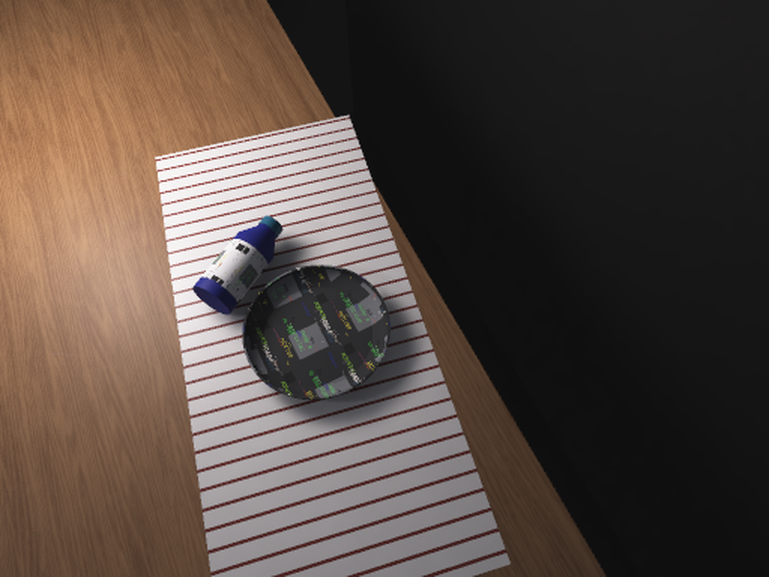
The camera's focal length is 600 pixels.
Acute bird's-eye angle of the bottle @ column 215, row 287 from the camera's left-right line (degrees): 60 degrees
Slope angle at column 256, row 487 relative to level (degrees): 0 degrees
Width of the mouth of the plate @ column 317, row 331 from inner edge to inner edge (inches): 6.8 inches
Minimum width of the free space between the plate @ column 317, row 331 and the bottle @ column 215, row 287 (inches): 0.6 inches
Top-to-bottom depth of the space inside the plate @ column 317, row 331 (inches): 0.8 inches
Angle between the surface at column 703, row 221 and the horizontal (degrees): 90 degrees
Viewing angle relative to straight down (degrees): 29 degrees
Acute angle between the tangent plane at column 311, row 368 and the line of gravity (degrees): 90 degrees
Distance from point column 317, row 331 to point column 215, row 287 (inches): 5.2 inches
